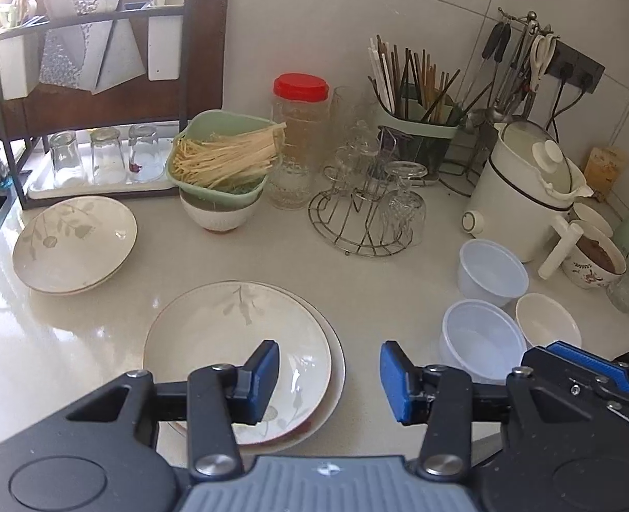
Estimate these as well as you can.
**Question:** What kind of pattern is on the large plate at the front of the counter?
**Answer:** A leafy plant pattern

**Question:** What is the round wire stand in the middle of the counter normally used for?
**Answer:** It is used for holding glasses or cups upside down.

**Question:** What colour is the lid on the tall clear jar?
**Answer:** The lid on the jar is red.

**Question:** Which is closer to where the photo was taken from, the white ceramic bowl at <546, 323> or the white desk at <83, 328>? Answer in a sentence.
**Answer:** The white desk is closest.

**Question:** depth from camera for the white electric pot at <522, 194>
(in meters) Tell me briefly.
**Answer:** Around 0.524 metres.

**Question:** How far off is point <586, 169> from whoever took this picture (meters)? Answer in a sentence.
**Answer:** It's roughly 0.880 metres from the lens.

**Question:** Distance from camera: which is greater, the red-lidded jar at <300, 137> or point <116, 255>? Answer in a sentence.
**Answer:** The red-lidded jar at <300, 137> is further away.

